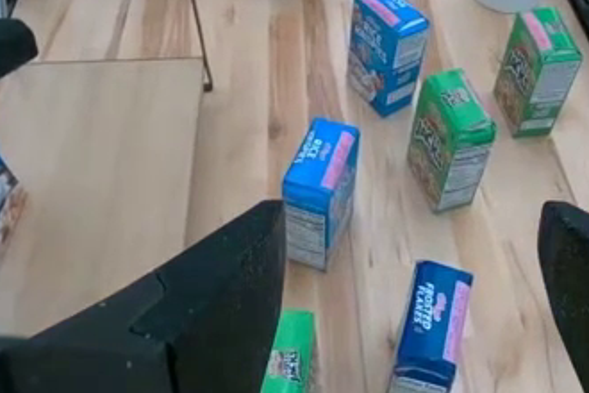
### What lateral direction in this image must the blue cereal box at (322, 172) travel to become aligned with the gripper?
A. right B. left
A.

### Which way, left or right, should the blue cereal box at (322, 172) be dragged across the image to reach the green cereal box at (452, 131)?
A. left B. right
B.

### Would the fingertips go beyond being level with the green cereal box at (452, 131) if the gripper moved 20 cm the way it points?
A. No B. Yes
A.

